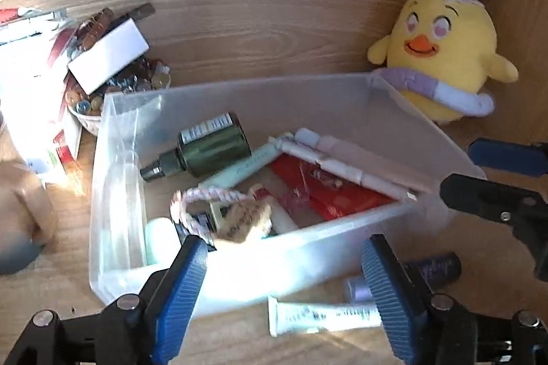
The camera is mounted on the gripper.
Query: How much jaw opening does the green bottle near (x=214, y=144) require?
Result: 0.039 m
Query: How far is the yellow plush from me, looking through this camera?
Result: 0.313 m
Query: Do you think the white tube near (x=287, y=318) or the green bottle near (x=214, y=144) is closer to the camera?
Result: the white tube
